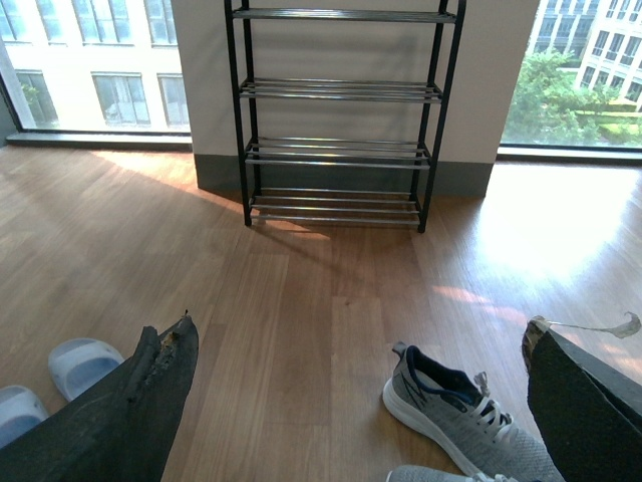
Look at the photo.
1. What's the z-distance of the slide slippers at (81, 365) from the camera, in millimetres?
673
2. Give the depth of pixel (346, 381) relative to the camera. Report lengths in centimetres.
69.5
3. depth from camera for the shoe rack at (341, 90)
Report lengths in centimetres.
112.1
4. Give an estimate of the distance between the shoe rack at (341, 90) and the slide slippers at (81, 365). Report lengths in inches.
35.7
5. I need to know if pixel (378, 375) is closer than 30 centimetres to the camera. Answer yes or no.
no
